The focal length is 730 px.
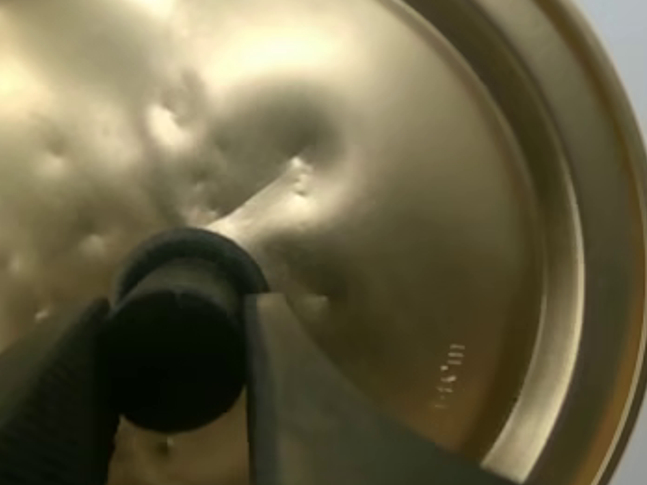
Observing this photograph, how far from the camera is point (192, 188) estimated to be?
153 millimetres

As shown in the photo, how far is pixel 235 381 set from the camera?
0.389 ft

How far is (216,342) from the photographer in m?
0.116

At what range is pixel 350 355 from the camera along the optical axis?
16.1 cm

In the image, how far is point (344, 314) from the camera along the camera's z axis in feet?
0.525

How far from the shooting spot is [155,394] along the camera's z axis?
119 mm

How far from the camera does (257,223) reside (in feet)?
0.509
